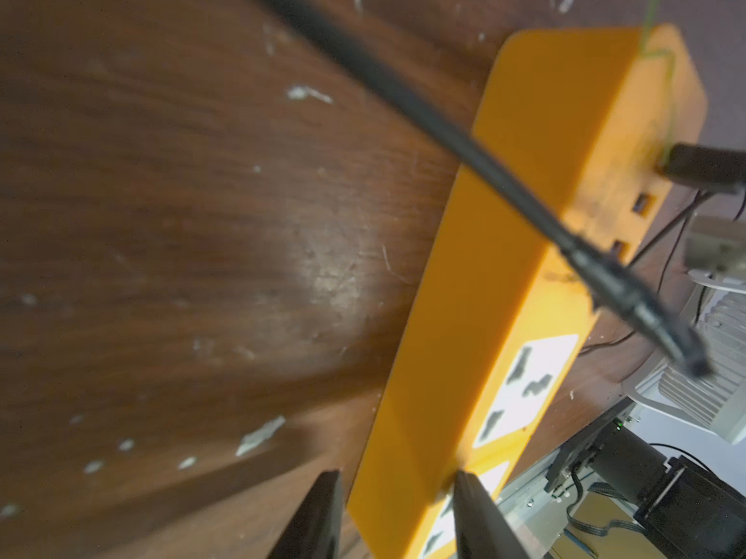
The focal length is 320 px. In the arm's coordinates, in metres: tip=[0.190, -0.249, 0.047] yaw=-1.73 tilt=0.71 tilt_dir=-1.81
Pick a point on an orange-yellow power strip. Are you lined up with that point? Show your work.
Orange-yellow power strip: pixel (592, 99)
Where the gripper would land if it went straight down: (393, 473)
Error right in the image ≈ 0.040 m
Error up in the image ≈ 0.090 m
Image right, in the arm's axes = (cos(yaw), sin(yaw)) = (cos(-1.73), sin(-1.73)) = (-0.159, -0.987)
Image up, in the arm's axes = (-sin(yaw), cos(yaw)) = (0.987, -0.159)
Move = error right × image right + error up × image up = 0.040 × (-0.159, -0.987) + 0.090 × (0.987, -0.159) = (0.082, -0.054) m
Goal = tip + move = (0.190, -0.249) + (0.082, -0.054) = (0.272, -0.303) m
Distance to move = √(0.082² + (-0.054)²) = 0.098 m
Lined up (within 0.02 m)? 0.098 ≥ 0.02, so no
